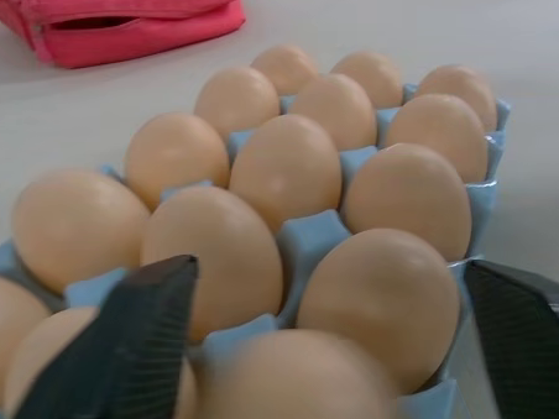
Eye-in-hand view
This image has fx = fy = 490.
Q1. Order the surface at column 220, row 142 and the surface at column 334, row 325 by distance to the camera: which is closest? Reply in plain English.
A1. Pretty sure it's the surface at column 334, row 325.

Q2. Say the depth of the surface at column 461, row 67. A rough figure will do. Reply in plain English.
A2. It's roughly 9 inches from the lens.

Q3. If I'm looking through this camera, how far away is the surface at column 9, row 265? A rough figure will do. Reply in plain English.
A3. It's roughly 6 inches from the lens.

Q4. Is distance camera to the surface at column 256, row 173 smaller than 10 inches?
A4. yes

Q5. Which one is farther, camera-wise: the surface at column 119, row 179 or the surface at column 382, row 256? Reply in plain English.
A5. The surface at column 119, row 179 is farther.

